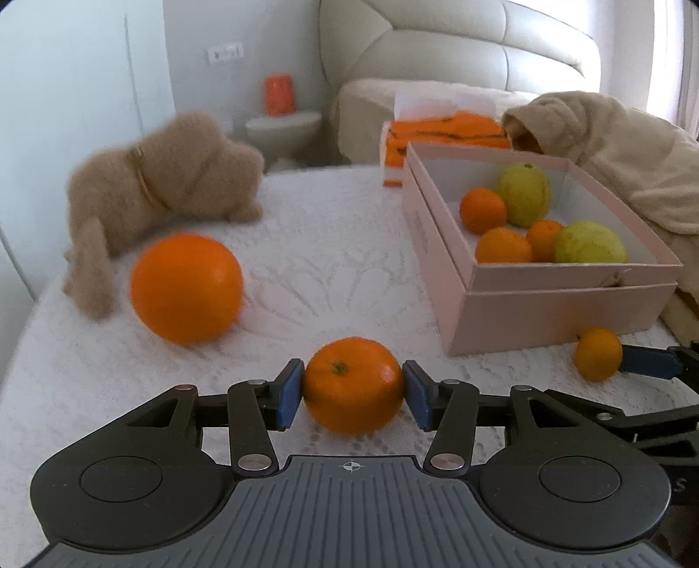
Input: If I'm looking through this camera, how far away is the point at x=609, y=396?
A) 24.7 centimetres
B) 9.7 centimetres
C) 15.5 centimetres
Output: C
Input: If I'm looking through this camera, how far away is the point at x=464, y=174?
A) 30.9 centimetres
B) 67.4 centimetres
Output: A
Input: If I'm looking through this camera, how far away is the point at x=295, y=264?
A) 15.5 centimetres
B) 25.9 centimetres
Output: B
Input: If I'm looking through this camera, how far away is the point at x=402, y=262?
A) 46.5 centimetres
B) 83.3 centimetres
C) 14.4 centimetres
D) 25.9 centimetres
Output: D
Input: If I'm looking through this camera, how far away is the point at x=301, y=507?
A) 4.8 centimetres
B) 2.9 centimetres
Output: A
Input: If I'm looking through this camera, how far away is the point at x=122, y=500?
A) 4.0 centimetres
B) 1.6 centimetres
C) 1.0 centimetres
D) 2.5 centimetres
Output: A
